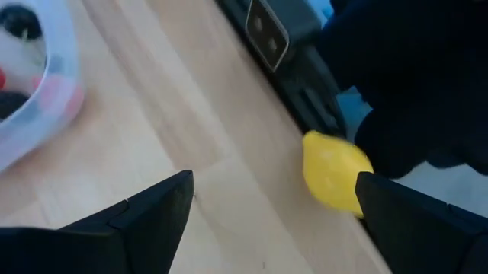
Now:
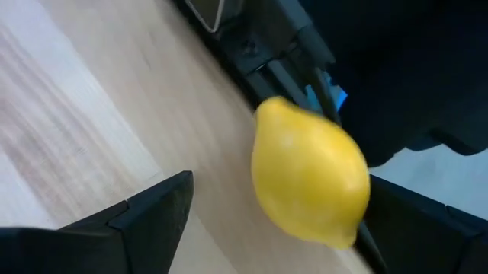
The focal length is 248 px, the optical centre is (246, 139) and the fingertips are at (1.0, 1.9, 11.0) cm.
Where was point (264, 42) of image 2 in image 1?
[301, 77]
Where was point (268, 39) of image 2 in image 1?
[304, 75]
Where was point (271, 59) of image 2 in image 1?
[306, 87]
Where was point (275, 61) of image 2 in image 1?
[309, 88]
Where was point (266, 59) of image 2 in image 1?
[303, 87]
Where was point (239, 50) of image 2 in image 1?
[286, 80]
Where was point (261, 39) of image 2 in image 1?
[299, 75]
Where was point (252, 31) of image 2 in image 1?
[295, 70]
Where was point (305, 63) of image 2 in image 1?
[325, 92]
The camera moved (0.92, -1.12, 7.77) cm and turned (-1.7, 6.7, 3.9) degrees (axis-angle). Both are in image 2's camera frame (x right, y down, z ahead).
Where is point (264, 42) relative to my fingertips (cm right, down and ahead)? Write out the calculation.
Same point in image 1: (301, 77)
Lens distortion: small
With the camera's turn undone = (301, 77) rotated by (1.7, -6.7, -3.9) degrees = (267, 68)
Parallax in y = 68 - 42 = 26 px
Pixels from centre = 68 - 139 = -71 px
Depth = (focal length * move down - pixels from centre * move ahead) / parallax = (248 * (-1.12) - (-71) * 7.77) / 26 = (-277.76 - (-551.67)) / 26 = 273.91 / 26 = 10.5 cm
Right of the camera = (x - centre x) * depth / focal length = (264 - 246) * 10.5 / 248 = 0.8 cm
Down from the camera = (y - centre y) * depth / focal length = (42 - 139) * 10.5 / 248 = -4.1 cm
From the fingertips = (right, down, depth) - fingertips = (0.8, -4.1, 10.5) - (1.0, 1.9, 11.0) = (-0.2, -6.0, -0.5) cm
Between the fingers? no
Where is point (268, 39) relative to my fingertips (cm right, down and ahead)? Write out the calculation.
Same point in image 1: (304, 75)
Lens distortion: small
With the camera's turn undone = (304, 75) rotated by (1.7, -6.7, -3.9) degrees = (270, 66)
Parallax in y = 66 - 39 = 27 px
Pixels from centre = 66 - 139 = -73 px
Depth = (focal length * move down - pixels from centre * move ahead) / parallax = (248 * (-1.12) - (-73) * 7.77) / 27 = (-277.76 - (-567.21)) / 27 = 289.45 / 27 = 10.7 cm
Right of the camera = (x - centre x) * depth / focal length = (268 - 246) * 10.7 / 248 = 0.9 cm
Down from the camera = (y - centre y) * depth / focal length = (39 - 139) * 10.7 / 248 = -4.3 cm
From the fingertips = (right, down, depth) - fingertips = (0.9, -4.3, 10.7) - (1.0, 1.9, 11.0) = (-0.1, -6.2, -0.3) cm
Between the fingers? no
